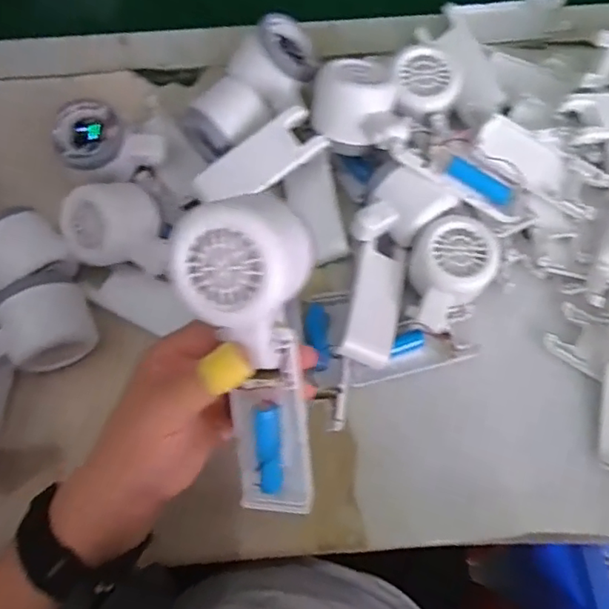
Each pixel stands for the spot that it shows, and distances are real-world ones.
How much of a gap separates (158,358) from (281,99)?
24.4cm

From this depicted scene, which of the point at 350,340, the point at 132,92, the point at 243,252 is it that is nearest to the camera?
the point at 243,252

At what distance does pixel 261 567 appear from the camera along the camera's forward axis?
464mm

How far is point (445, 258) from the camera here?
39.9 cm

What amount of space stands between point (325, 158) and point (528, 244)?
0.172 m

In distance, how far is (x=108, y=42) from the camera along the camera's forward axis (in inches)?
19.62

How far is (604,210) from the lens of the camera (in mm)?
427

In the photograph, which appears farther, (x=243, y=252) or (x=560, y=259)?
(x=560, y=259)

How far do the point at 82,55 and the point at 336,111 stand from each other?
0.818ft

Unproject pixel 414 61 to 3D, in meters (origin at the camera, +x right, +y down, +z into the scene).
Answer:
(0.085, -0.187, 0.435)

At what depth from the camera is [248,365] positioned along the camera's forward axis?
0.910 feet

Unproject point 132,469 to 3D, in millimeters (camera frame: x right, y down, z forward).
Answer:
(-88, 84, 289)

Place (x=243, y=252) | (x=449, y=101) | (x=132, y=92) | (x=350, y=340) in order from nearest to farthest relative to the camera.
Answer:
(x=243, y=252) → (x=350, y=340) → (x=449, y=101) → (x=132, y=92)

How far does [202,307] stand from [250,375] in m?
0.043

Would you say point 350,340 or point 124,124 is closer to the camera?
point 350,340

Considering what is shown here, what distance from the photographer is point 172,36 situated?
502 mm

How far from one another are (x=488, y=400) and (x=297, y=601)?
0.214 metres

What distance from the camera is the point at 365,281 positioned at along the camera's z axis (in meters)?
0.410

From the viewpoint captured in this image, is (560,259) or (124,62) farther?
(124,62)

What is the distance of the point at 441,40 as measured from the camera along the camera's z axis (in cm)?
47.1

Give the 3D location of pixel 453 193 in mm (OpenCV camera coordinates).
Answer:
(108, -80, 409)

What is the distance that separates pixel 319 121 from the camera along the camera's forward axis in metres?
0.431

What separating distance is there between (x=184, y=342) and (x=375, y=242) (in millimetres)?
184
